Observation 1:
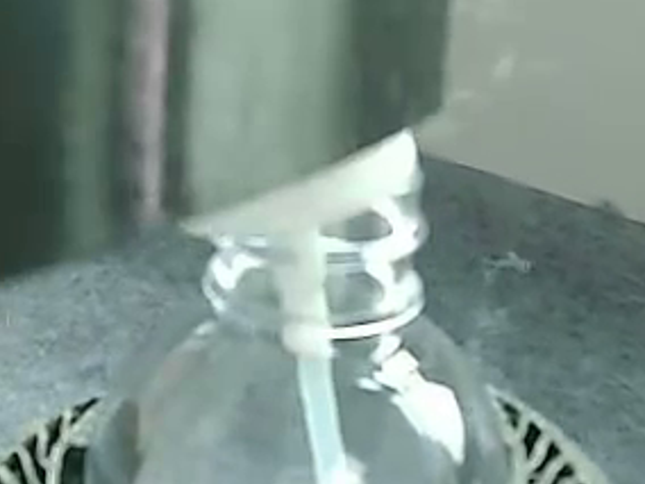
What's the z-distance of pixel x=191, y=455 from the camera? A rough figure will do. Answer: around 10 centimetres
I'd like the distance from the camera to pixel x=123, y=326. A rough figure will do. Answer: around 35 centimetres
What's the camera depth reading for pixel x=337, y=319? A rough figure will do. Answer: around 9 centimetres
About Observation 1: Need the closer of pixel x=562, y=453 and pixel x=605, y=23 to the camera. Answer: pixel x=562, y=453
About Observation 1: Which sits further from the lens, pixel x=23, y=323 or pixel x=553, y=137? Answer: pixel x=553, y=137
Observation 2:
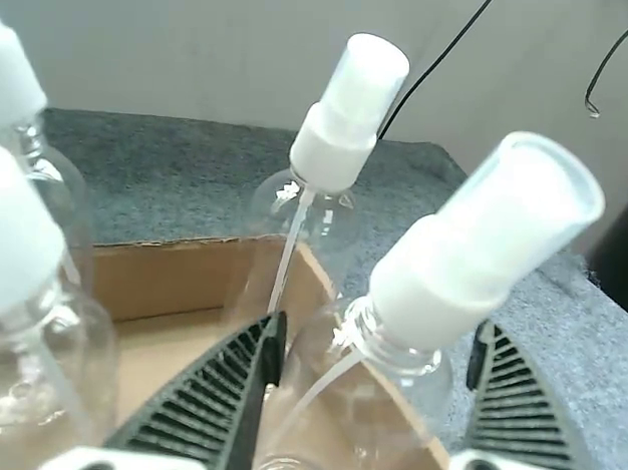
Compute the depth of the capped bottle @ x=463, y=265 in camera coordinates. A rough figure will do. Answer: around 7 centimetres
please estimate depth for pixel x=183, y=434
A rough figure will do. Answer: around 8 centimetres
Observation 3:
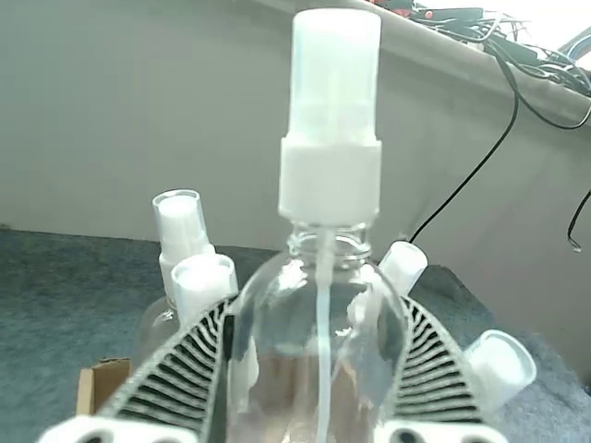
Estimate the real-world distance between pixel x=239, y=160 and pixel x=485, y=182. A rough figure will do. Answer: around 33 centimetres
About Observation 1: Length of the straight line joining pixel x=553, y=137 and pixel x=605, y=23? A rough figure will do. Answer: around 6 centimetres
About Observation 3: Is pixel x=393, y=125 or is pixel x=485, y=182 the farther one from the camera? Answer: pixel x=485, y=182
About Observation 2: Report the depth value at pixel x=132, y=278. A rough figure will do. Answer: around 19 centimetres
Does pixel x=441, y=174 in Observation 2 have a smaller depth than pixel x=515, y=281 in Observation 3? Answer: yes
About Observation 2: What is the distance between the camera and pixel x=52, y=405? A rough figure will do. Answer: around 8 centimetres
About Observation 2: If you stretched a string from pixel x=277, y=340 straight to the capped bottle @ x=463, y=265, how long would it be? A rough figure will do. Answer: around 5 centimetres
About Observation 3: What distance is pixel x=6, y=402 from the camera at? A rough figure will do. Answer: around 22 centimetres
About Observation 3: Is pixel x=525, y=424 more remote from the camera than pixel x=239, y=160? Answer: no
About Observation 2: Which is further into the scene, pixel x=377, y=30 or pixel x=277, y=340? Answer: pixel x=377, y=30
